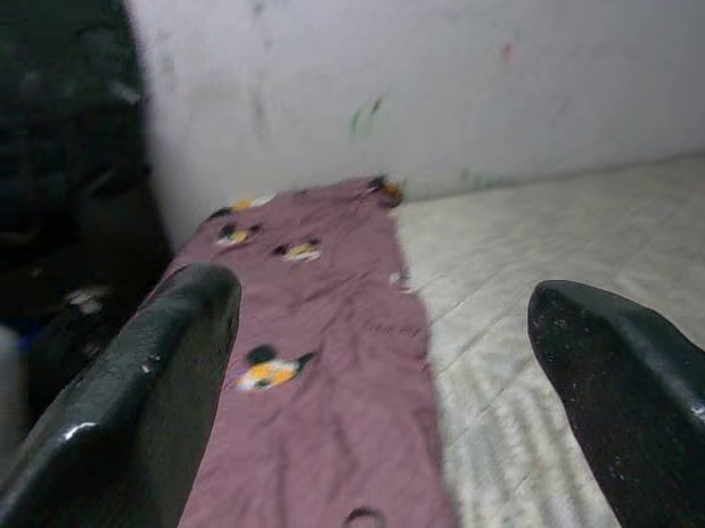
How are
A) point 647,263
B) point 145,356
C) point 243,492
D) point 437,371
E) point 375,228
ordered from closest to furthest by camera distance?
point 145,356 → point 243,492 → point 437,371 → point 647,263 → point 375,228

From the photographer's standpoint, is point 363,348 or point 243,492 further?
point 363,348

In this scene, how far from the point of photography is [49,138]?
989 mm

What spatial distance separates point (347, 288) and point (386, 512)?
0.509m

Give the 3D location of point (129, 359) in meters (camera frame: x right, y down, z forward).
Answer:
(-0.030, 0.013, 0.064)

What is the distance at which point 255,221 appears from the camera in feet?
4.263

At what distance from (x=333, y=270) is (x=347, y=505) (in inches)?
22.88

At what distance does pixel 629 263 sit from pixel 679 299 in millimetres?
140

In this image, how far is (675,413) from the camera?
60mm

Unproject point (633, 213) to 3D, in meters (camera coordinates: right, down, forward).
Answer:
(0.652, -0.118, 1.067)

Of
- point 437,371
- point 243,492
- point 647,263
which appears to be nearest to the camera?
point 243,492

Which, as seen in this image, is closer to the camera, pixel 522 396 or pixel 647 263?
pixel 522 396

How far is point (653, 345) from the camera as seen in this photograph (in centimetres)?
6.6

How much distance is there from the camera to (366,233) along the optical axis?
46.35 inches

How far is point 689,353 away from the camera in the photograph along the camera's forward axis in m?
0.064

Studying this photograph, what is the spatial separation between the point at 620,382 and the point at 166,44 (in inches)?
56.85

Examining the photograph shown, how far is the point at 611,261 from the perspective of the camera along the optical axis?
34.89 inches

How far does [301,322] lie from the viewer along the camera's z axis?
2.796ft

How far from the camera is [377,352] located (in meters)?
0.734

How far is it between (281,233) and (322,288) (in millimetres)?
330

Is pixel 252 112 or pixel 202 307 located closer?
pixel 202 307

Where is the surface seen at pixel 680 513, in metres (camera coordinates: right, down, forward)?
(0.043, 0.033, 0.061)
